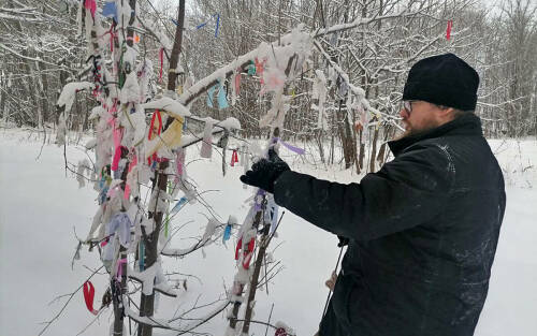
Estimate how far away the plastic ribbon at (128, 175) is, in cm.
128.8
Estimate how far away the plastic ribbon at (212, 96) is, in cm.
166.6
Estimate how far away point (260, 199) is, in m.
1.693
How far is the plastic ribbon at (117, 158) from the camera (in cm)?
129.2
